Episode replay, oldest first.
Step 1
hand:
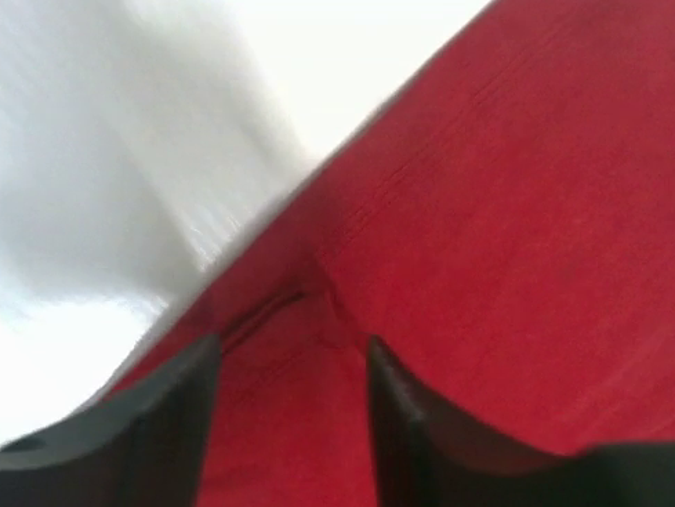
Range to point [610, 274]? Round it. 24 cm
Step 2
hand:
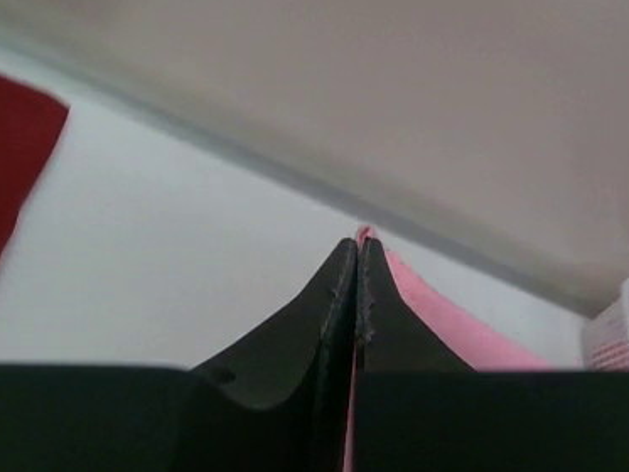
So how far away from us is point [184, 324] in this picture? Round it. 62 cm
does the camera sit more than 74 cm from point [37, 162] no
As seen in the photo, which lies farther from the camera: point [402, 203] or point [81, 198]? point [402, 203]
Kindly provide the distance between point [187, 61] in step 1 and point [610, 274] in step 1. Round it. 20 cm
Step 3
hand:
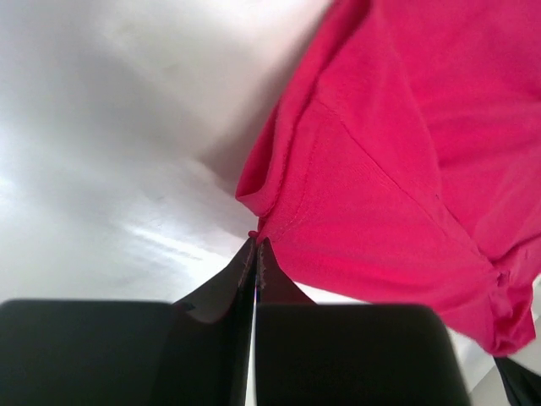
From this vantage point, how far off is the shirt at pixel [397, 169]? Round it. 21 cm
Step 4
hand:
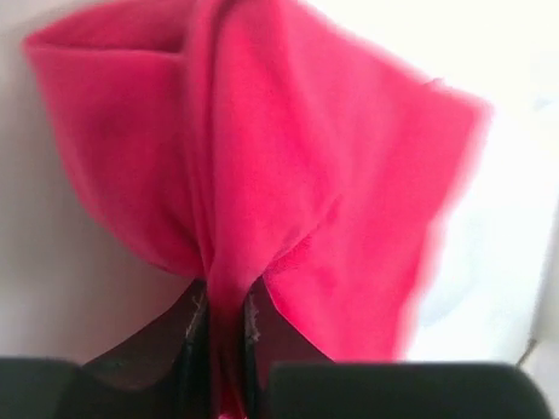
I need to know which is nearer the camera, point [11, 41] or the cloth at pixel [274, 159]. point [11, 41]
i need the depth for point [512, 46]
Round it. 37 cm
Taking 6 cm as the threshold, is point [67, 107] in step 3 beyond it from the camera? yes
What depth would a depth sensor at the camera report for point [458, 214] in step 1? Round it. 19 cm
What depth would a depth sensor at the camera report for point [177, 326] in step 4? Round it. 9 cm
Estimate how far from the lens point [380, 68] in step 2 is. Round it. 55 cm
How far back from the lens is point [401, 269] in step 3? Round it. 27 cm
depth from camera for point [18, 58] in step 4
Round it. 12 cm
